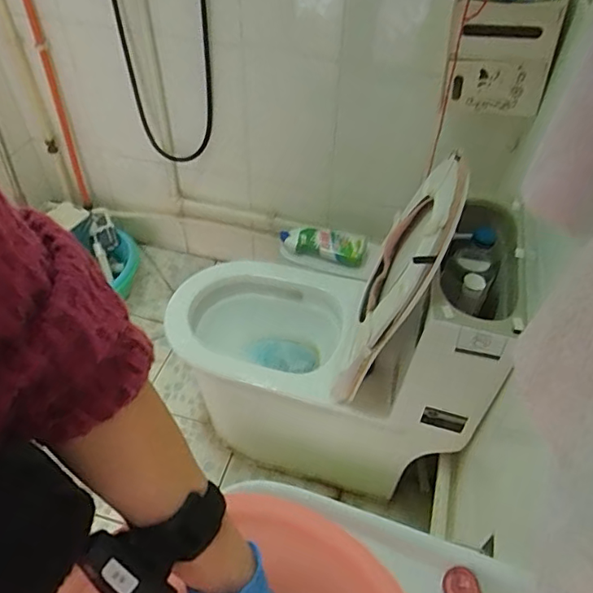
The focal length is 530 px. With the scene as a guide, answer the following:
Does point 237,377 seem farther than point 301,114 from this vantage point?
No

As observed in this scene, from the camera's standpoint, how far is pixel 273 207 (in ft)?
5.184

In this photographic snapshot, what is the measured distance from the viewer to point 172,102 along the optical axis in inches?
53.80

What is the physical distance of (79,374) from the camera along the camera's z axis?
1.001 feet

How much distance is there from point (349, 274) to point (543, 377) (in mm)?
1174

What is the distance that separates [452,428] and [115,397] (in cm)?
79.4

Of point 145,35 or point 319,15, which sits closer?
point 319,15

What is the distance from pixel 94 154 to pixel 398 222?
964 millimetres

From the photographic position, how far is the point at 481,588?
1.675ft

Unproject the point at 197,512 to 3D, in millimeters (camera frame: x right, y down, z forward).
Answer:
(-68, 148, 371)

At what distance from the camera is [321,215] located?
60.99 inches

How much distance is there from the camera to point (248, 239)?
65.08 inches

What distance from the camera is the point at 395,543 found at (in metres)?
0.539

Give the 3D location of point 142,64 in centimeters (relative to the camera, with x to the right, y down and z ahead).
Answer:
(-38.4, -58.0, 131.7)

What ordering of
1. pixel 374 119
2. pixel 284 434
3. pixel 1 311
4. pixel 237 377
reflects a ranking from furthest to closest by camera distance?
pixel 374 119 > pixel 284 434 > pixel 237 377 > pixel 1 311

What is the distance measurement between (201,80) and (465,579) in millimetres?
1236

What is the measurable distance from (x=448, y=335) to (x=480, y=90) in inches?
22.03

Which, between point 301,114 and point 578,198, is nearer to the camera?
point 578,198

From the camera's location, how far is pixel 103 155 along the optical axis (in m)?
1.562

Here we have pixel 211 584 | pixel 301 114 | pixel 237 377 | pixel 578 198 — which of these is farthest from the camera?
pixel 301 114

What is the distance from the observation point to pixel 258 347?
131.5 centimetres

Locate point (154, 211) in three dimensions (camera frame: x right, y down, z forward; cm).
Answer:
(-43.6, -26.4, 163.9)

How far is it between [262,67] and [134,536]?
1.208m
